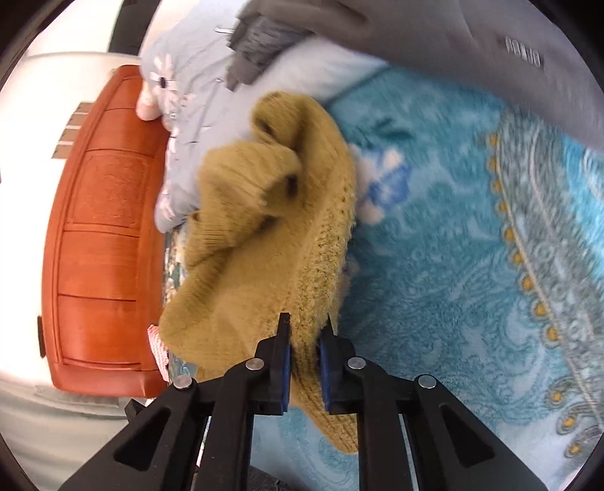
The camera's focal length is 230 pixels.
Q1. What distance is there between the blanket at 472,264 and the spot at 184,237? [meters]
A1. 0.655 meters

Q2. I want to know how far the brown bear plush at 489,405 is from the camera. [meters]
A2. brown bear plush not visible

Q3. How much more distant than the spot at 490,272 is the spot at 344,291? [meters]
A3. 0.081 meters

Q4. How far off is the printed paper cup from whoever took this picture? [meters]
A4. printed paper cup not visible

